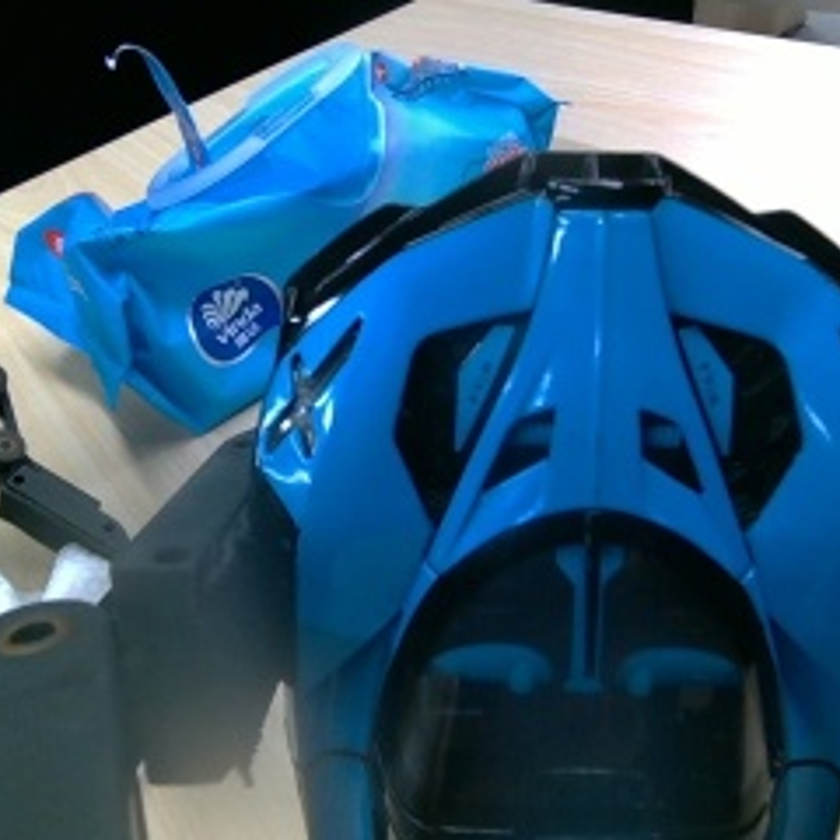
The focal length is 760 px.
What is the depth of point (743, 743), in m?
0.069
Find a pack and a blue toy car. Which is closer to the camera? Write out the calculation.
Pack: pixel (281, 225), depth ≈ 25.9 cm
Blue toy car: pixel (596, 509), depth ≈ 6.2 cm
Comparison: 6.2 < 25.9
Closer to the camera: blue toy car
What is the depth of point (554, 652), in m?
0.066
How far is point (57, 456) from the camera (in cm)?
27.8
